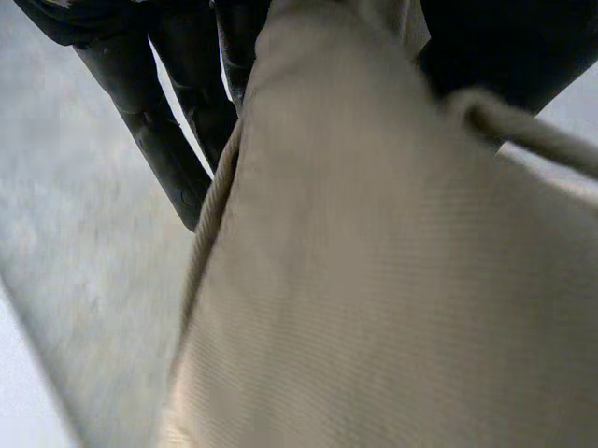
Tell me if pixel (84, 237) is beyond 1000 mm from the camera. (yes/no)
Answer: No
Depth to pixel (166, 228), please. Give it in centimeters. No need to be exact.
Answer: 59
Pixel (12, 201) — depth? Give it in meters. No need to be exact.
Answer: 0.65
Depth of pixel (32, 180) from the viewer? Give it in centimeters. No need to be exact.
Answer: 67
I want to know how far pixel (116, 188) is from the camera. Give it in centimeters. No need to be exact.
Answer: 64
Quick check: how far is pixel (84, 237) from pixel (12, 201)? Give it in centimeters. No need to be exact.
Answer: 18
